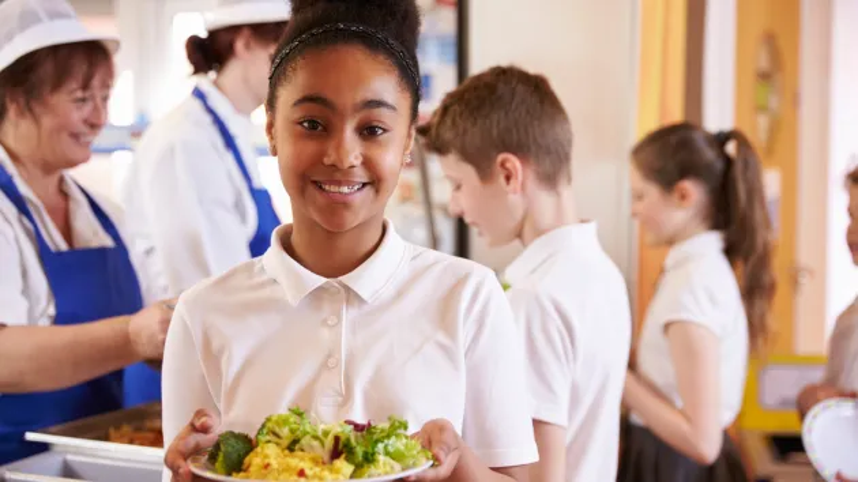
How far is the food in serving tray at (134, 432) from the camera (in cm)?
155.5
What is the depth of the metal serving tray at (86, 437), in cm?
150.0
